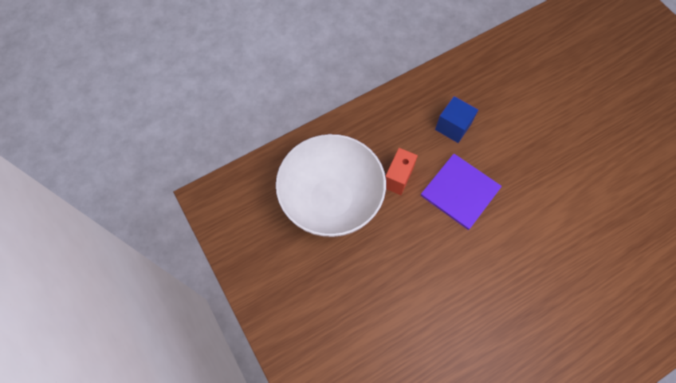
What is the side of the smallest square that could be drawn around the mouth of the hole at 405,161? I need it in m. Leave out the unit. 0.01
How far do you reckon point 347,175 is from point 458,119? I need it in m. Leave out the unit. 0.23
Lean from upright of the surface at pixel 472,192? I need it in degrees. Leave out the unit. 90
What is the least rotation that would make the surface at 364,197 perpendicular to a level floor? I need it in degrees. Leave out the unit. 50
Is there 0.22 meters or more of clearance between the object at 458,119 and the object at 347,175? No
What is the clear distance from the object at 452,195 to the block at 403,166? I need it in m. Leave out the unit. 0.03
